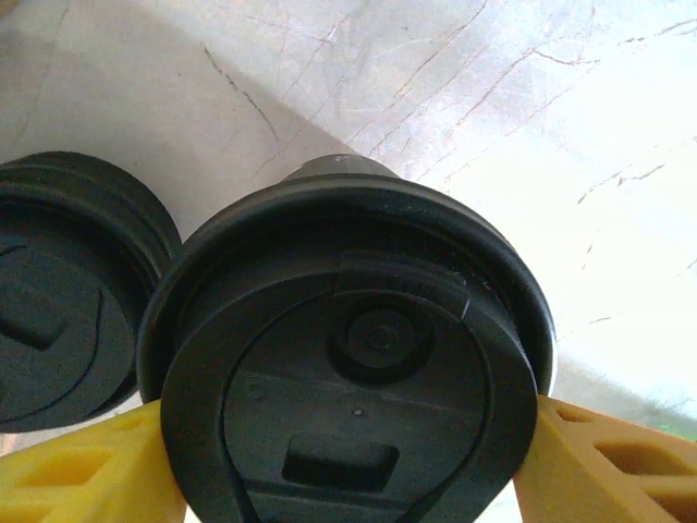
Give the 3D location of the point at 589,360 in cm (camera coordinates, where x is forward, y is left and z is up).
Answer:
(22.6, -13.1, -5.2)

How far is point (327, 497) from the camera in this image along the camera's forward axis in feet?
0.284

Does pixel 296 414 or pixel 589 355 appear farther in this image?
pixel 589 355

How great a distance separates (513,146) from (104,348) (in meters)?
0.172

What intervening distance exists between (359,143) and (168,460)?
13.6 cm

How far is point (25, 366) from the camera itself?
0.133m

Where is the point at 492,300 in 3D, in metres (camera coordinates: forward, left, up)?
(0.077, -0.027, -0.007)

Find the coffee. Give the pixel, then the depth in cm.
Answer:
[359, 371], 7.9 cm

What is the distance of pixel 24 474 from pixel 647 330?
0.844 feet

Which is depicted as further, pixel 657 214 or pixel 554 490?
pixel 657 214

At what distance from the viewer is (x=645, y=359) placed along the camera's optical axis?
0.227 m

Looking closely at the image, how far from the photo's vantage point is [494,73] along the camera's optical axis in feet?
0.547

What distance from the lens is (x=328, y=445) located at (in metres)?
0.085

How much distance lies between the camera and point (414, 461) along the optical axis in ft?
0.277

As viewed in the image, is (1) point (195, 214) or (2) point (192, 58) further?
(1) point (195, 214)

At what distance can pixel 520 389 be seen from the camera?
0.254ft

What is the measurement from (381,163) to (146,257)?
3.88 inches

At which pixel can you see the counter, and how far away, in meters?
[457, 98], 0.170 meters

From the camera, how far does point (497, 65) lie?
6.52 inches
